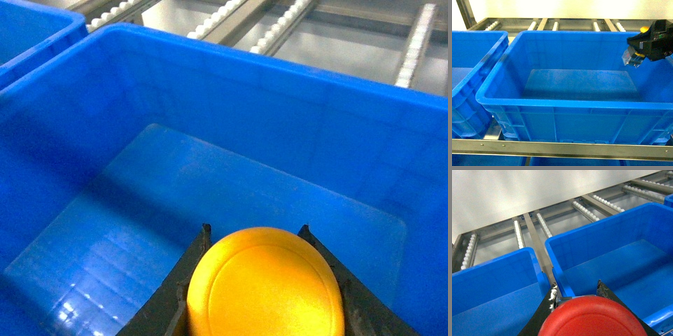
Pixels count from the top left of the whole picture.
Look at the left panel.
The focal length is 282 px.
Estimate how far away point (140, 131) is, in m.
0.443
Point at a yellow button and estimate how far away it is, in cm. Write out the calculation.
Location: (266, 287)
Edge pixels: (190, 281), (337, 281)
Span in pixels = 337 - 190 = 147 px
Actual span ~ 3.7 cm
Depth = focal length * actual span / span in pixels = 282 * 3.7 / 147 = 7.1 cm
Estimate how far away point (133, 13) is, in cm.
80.6
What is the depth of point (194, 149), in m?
0.413
